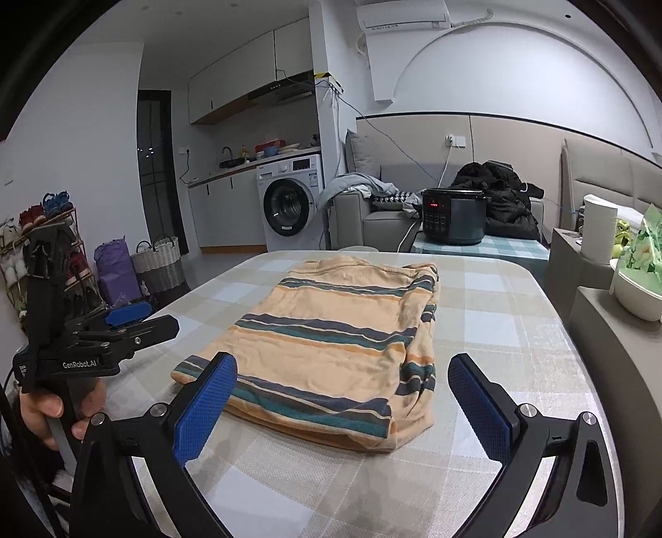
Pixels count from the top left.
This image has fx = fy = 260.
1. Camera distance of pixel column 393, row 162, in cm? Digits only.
224.8
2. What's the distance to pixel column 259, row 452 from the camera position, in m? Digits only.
0.167
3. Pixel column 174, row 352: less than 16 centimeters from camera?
No
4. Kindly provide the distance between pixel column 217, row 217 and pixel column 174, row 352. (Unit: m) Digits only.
2.814
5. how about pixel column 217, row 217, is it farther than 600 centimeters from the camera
No
